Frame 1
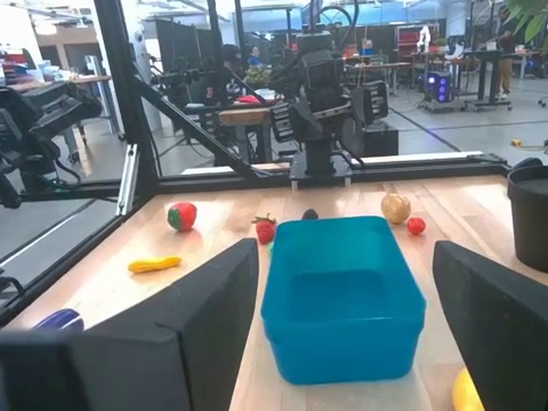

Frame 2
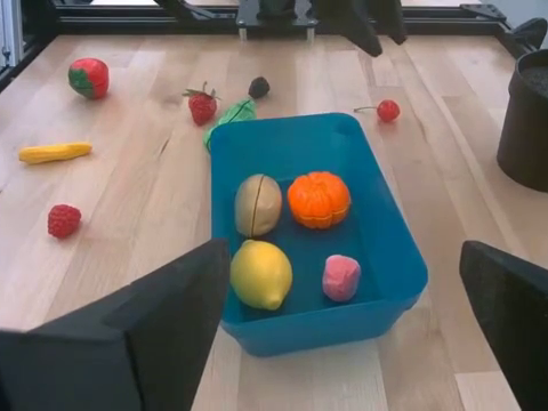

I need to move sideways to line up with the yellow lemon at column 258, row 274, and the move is 1.8 inches to the left.
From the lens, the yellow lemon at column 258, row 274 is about 9.8 inches away.
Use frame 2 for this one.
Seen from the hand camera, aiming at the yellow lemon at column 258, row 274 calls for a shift down.
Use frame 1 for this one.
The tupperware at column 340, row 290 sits 12.6 inches from the gripper's fingertips.
